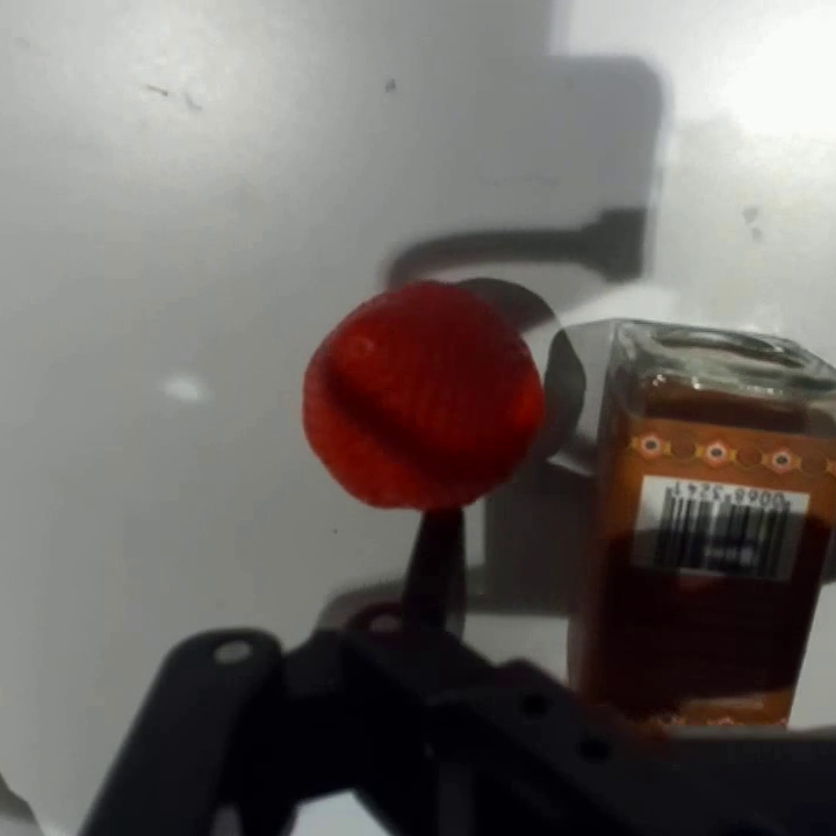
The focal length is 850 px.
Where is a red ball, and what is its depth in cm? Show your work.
Pixel: (420, 375)
Endpoints: (341, 483), (504, 319)
Size in pixels = √((504 - 341)² + (483 - 319)²) = 231 px
Real size ≈ 4.2 cm
Distance from the camera = focal length · real size / size in pixels = 850 · 4.2 / 231 = 15.5 cm
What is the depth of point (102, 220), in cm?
17.9
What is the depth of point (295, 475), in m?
0.20
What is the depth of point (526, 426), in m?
0.16
